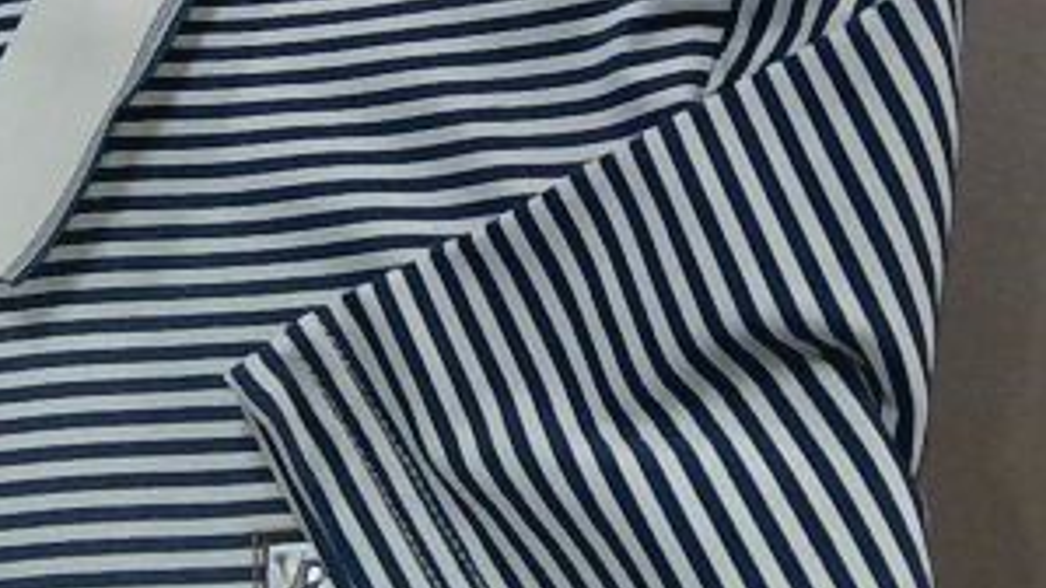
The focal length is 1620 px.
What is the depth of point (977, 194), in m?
0.29
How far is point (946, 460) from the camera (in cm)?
27.7
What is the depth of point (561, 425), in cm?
28.8
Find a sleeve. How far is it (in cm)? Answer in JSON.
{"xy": [599, 449], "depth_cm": 28.1}
